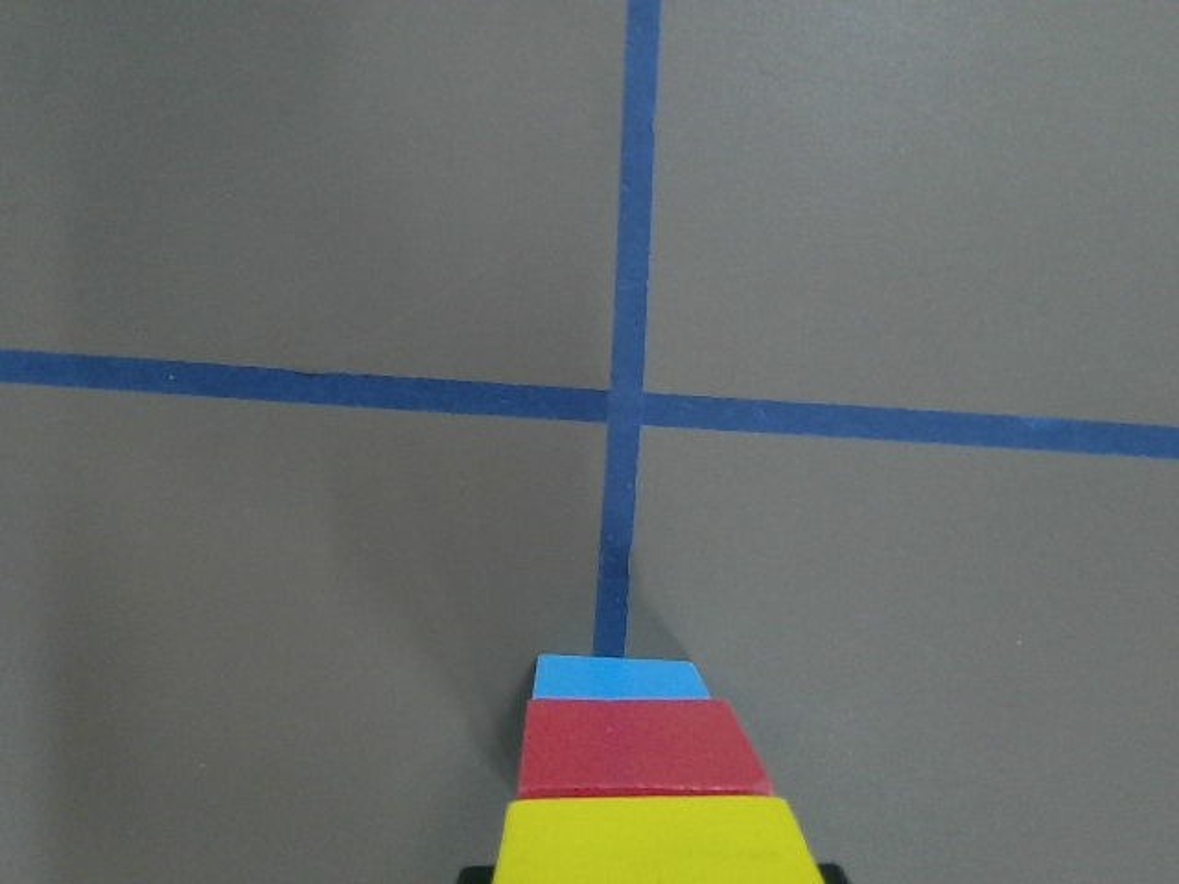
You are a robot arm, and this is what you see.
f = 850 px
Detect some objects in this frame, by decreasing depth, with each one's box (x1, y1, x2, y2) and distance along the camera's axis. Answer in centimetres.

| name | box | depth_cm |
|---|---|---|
| blue block | [532, 654, 709, 700] | 24.7 |
| red block | [518, 700, 774, 799] | 18.4 |

